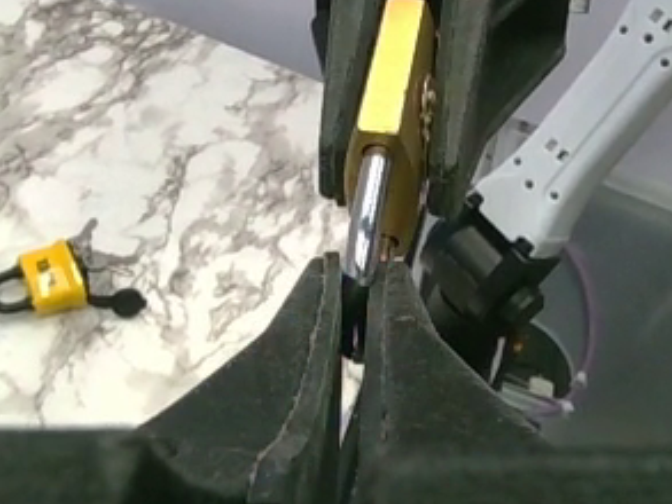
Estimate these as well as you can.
1. distance from camera to pixel (650, 305) (inches)? Tell me briefly.
The range from the camera to pixel (650, 305) is 31.8 inches.
2. Say which is more distant from the camera: pixel (28, 211) or pixel (432, 28). Tell me briefly.
In this photo, of pixel (28, 211) and pixel (432, 28), the more distant one is pixel (28, 211).
3. Let me know the depth of pixel (661, 312). In inches, please. Tell me briefly.
Pixel (661, 312) is at a depth of 31.8 inches.
4. Pixel (659, 227) closer than 16 inches to the lens?
No
5. Say whether pixel (221, 431) is located less than 6.5 inches from the camera that shot this.
Yes
6. What's the depth of pixel (127, 402) in this frame (inches)? Tell me briefly.
Pixel (127, 402) sits 24.7 inches from the camera.
